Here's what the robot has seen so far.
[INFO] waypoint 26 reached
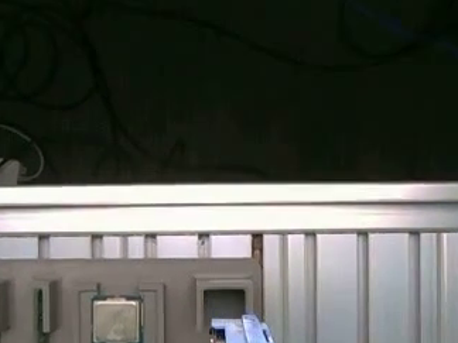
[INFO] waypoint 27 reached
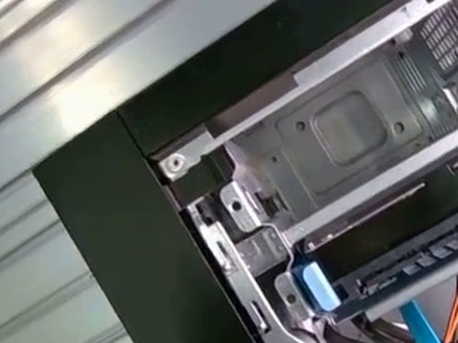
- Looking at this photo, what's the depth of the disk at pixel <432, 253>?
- 18.8 cm
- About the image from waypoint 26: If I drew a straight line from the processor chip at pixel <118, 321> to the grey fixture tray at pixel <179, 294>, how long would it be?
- 4.8 cm
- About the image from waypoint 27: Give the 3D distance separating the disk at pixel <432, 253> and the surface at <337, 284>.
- 3.4 cm
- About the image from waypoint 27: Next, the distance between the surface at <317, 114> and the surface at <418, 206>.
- 16.0 cm
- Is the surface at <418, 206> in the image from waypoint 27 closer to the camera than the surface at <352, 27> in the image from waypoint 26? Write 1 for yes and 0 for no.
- 1
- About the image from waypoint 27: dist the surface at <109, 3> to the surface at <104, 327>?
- 20.9 cm
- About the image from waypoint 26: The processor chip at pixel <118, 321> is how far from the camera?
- 38.6 cm
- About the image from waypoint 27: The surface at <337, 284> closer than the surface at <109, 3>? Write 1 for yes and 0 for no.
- 1
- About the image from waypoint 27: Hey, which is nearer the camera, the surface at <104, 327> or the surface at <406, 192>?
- The surface at <406, 192>
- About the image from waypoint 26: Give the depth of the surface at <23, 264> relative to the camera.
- 39.7 cm
